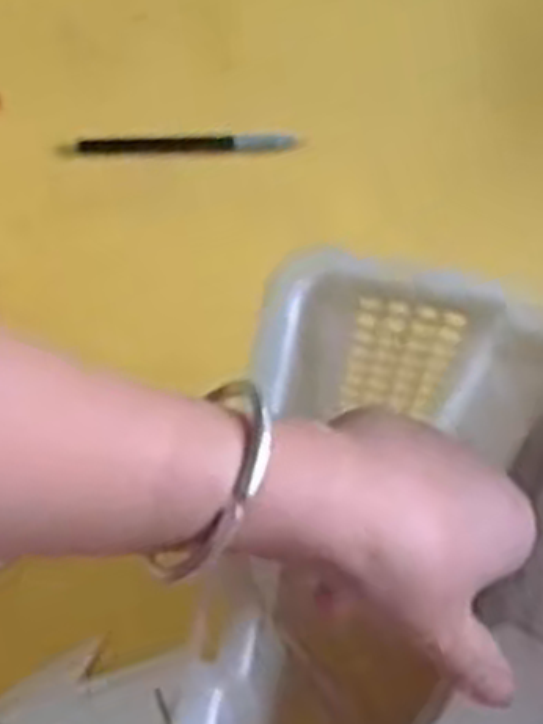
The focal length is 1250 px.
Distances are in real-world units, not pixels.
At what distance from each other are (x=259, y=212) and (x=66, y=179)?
0.373 feet

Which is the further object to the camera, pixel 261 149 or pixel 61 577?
pixel 261 149

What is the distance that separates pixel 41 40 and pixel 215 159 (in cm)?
13.6

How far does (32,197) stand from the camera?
2.335 feet

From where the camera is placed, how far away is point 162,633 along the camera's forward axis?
0.61 metres

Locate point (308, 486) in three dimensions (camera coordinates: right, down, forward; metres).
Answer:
(0.012, 0.039, 0.405)

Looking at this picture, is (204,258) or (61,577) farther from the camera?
(204,258)

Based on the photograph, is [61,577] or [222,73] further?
[222,73]

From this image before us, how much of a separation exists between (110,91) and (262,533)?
1.332ft

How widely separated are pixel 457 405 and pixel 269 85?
0.25m

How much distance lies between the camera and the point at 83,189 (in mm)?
712

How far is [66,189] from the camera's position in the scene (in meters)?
0.71

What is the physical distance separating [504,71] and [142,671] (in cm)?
39.4

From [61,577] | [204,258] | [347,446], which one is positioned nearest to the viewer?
[347,446]

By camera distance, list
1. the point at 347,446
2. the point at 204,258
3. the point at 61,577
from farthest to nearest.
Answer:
1. the point at 204,258
2. the point at 61,577
3. the point at 347,446

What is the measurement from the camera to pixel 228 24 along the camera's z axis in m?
0.74

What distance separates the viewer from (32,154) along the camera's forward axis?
719mm

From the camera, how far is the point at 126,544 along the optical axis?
383 mm

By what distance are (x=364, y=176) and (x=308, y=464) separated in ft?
1.08

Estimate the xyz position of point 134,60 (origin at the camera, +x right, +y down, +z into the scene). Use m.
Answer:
(-0.082, -0.180, 0.736)

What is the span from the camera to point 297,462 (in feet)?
1.33

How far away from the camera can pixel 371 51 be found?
736mm

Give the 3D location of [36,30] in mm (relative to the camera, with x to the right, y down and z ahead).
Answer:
(-143, -201, 746)
